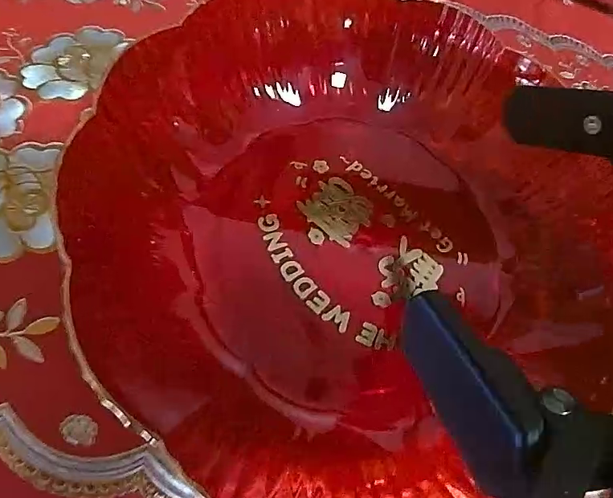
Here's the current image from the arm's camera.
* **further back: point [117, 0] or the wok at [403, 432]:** Not found
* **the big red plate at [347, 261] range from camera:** 18.5 cm
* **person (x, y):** No person in this image
